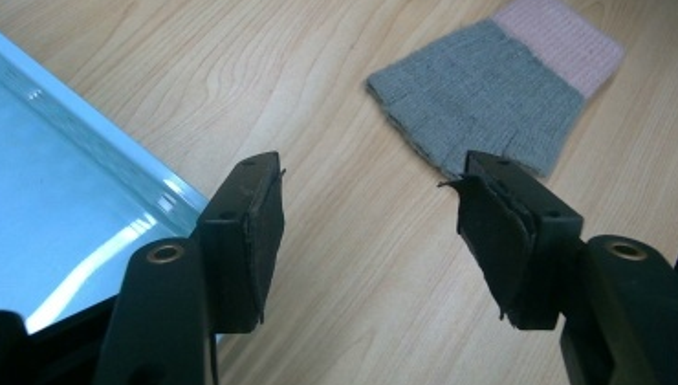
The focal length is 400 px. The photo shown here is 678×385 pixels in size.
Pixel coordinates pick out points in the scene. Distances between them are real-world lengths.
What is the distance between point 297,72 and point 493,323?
0.180 metres

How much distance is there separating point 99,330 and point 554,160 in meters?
0.246

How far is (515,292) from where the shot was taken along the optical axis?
3.26 inches

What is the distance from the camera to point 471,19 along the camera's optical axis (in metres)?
0.276

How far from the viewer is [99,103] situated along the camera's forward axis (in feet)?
0.719

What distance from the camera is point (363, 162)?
0.227 meters

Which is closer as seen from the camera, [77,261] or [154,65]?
[77,261]

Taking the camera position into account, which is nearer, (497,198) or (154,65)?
(497,198)

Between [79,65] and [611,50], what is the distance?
0.348 meters

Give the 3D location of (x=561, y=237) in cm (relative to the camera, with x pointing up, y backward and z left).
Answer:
(-0.9, -7.6, -4.3)

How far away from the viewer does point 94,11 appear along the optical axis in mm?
239

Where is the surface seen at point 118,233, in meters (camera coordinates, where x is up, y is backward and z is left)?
(-0.020, -0.194, 0.107)

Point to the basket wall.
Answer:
(76, 127)

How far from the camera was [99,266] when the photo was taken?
7.40 inches

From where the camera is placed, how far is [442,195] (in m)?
0.225

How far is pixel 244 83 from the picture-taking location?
0.235 m

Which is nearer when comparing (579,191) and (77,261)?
(77,261)
